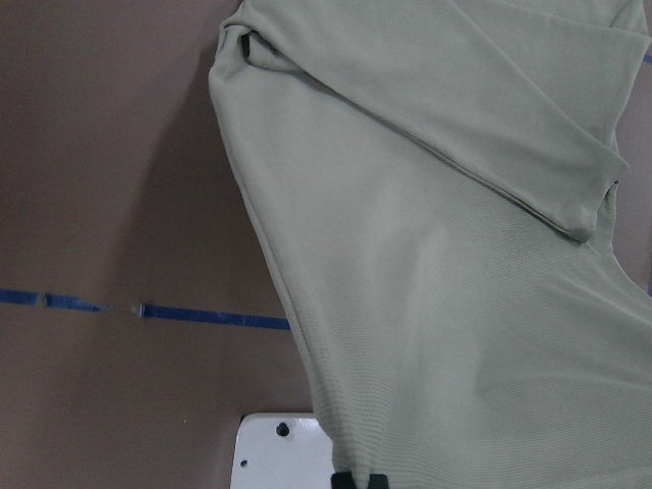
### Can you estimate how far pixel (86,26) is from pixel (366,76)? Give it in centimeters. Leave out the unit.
23.9

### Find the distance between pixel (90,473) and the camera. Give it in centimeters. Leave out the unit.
38.1

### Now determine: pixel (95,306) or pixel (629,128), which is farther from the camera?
pixel (629,128)

